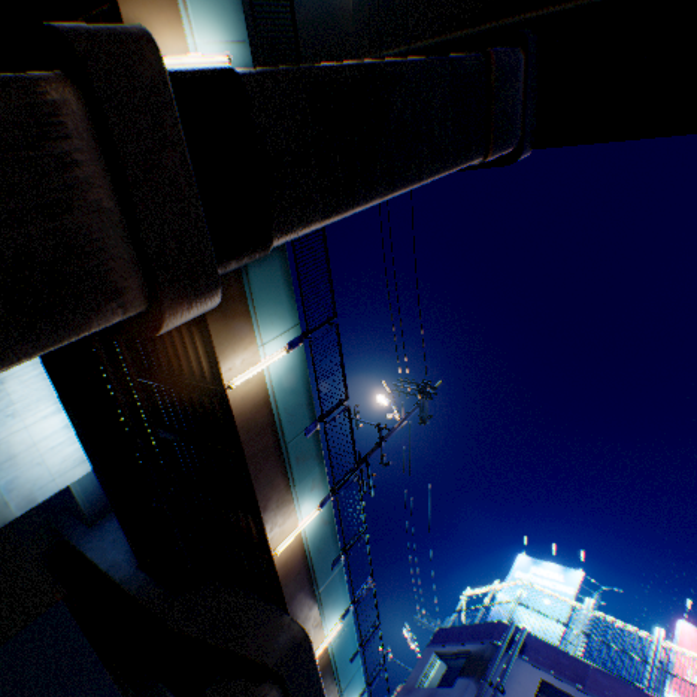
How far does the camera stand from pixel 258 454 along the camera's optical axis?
1106cm

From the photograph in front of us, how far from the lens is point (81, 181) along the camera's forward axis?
20.7 feet

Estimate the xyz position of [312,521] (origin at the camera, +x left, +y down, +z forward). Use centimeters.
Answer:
(108, 499, 1327)

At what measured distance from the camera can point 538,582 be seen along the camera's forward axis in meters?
20.6

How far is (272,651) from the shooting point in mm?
12047

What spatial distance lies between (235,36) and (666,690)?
2145 cm

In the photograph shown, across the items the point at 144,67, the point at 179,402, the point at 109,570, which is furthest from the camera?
the point at 109,570

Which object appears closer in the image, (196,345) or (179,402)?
(196,345)

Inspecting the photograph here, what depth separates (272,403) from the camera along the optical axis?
11.2 meters

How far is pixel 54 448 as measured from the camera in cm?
1543

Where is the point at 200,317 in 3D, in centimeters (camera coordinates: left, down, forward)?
(298, -59, 935)

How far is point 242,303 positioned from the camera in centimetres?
997

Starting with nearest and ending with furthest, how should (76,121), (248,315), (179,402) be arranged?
(76,121) < (248,315) < (179,402)

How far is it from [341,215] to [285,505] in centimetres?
737

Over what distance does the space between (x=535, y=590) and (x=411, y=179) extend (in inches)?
686

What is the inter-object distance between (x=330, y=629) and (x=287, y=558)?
14.5 ft

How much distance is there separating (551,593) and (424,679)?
235 inches

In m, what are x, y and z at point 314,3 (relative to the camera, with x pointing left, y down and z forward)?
(1.59, -14.38, 21.21)

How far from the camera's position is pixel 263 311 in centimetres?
1046

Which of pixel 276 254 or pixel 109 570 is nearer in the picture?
pixel 276 254

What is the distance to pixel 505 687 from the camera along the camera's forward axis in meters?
15.5

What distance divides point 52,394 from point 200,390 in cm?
812

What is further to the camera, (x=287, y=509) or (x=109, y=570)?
(x=109, y=570)
